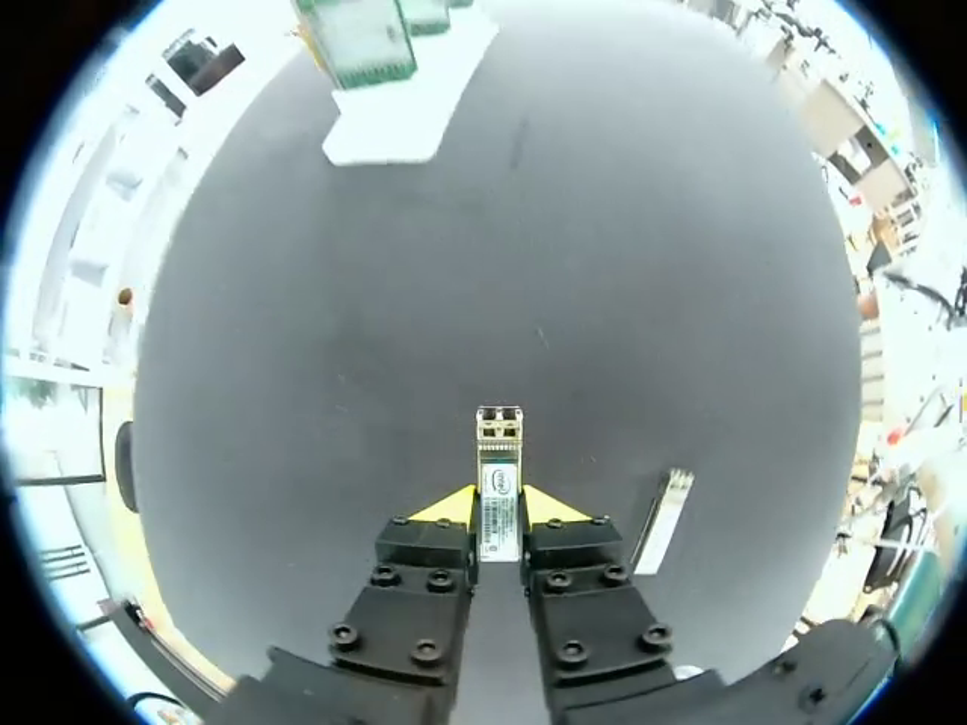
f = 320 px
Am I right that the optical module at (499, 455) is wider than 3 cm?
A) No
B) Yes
A)
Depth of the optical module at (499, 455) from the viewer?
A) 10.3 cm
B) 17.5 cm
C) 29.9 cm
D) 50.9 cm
A)
